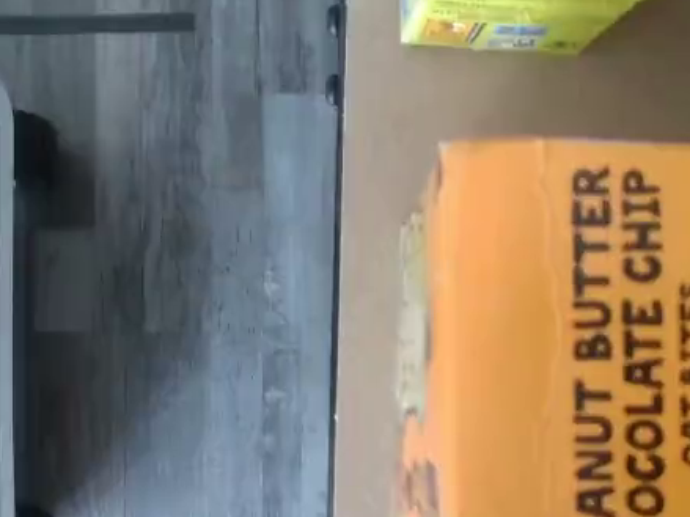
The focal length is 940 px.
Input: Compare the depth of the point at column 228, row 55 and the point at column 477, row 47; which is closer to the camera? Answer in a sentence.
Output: Depth-wise, of the point at column 228, row 55 and the point at column 477, row 47, the nearer is the point at column 477, row 47.
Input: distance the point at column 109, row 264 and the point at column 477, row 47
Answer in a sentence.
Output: A straight line from the point at column 109, row 264 to the point at column 477, row 47 would be 788 mm long.
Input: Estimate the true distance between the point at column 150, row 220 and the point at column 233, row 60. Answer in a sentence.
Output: From the point at column 150, row 220 to the point at column 233, row 60 it is 188 mm.
